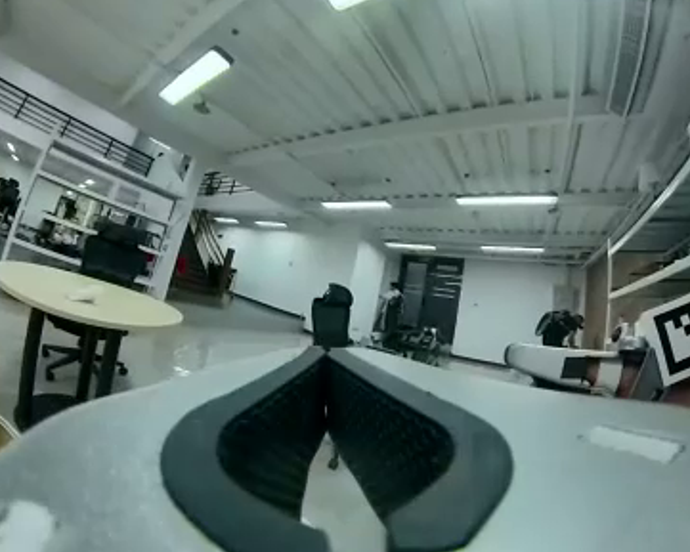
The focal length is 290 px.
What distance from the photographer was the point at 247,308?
6.204 meters

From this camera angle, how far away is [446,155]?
3.163 meters

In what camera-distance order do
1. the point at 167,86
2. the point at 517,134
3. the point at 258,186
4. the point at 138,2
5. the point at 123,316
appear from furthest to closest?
the point at 258,186 → the point at 517,134 → the point at 167,86 → the point at 138,2 → the point at 123,316

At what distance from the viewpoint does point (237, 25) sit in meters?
1.632

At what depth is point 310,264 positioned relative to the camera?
597.5cm

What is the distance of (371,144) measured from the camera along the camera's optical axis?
285.7 cm

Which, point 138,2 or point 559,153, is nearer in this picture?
point 138,2

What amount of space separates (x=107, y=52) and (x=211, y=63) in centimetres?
171.8

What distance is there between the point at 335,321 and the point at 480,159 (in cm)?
254.9

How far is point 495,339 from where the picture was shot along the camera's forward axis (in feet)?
19.439

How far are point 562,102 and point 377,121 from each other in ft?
5.782

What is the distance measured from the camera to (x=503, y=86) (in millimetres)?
1885

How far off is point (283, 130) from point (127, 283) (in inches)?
99.27

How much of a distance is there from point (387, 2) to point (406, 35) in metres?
0.301

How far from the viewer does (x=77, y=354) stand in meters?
1.592

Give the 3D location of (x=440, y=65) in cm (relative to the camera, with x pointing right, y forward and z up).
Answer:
(78.6, 181.7, 158.5)

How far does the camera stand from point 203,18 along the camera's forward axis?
1.416 metres

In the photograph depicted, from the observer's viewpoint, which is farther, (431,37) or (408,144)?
(408,144)

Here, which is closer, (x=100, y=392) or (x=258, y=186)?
(x=100, y=392)

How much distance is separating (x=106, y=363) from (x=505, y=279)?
6.524m

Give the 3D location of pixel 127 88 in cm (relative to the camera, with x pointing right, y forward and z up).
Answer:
(-281.6, 258.8, 229.1)

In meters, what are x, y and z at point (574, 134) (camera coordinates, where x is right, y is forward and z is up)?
(2.287, 2.219, 1.248)

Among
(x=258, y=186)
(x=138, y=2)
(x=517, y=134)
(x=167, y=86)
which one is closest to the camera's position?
(x=138, y=2)
